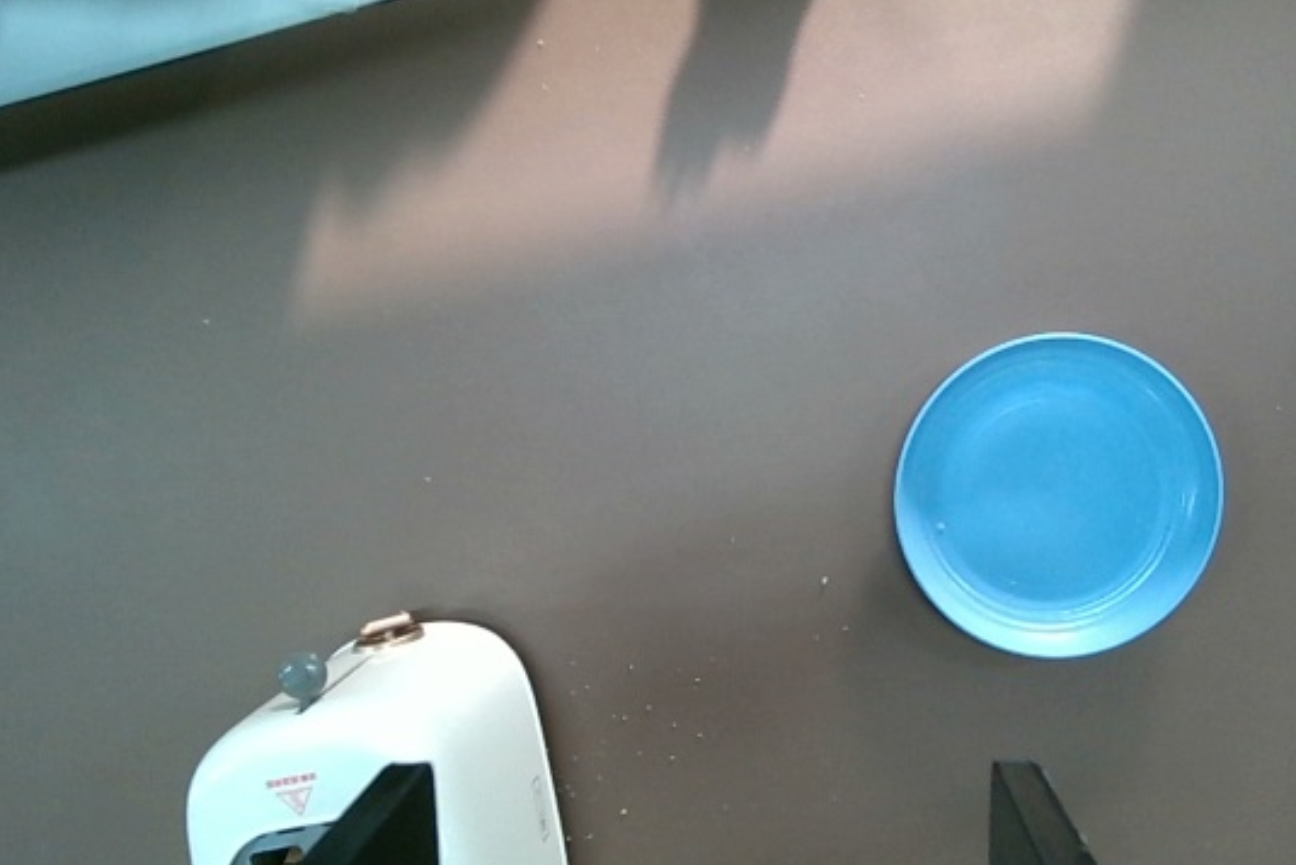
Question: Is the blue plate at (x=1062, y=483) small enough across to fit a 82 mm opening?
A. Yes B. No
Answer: B

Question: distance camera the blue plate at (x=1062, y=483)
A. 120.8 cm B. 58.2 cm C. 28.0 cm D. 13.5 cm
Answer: B

